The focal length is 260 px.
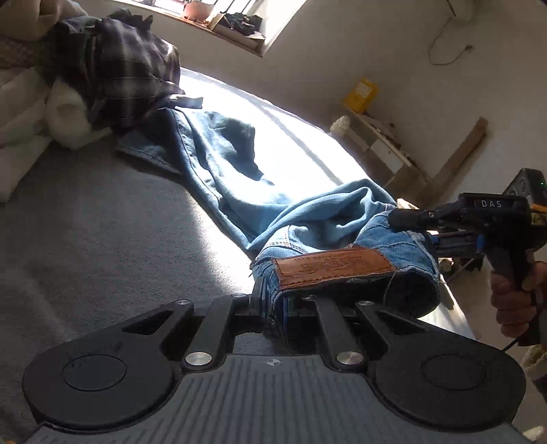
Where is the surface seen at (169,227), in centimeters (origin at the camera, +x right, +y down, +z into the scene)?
(-11.6, 0.2, 26.9)

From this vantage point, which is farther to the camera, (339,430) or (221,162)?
(221,162)

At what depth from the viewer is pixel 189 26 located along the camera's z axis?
1.116m

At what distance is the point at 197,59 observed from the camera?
4.249ft

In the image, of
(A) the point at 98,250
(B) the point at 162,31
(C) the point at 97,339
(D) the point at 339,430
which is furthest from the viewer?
(B) the point at 162,31

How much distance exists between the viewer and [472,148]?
1394 mm

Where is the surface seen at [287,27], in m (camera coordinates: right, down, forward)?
(0.089, -1.273, 1.292)

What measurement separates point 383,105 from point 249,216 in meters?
2.155

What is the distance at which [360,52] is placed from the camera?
5.052 feet

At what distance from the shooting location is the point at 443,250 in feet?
0.822

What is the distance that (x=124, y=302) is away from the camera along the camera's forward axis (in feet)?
0.596

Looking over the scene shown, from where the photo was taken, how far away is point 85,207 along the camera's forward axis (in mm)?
214

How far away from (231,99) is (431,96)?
1.847 meters

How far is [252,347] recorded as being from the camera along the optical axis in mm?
226

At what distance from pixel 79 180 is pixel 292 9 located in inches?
69.49

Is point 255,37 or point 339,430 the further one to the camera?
point 255,37

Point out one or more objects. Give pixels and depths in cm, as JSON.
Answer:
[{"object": "dark plaid shirt", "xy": [126, 68], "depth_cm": 27.6}]

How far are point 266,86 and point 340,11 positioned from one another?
2.605ft
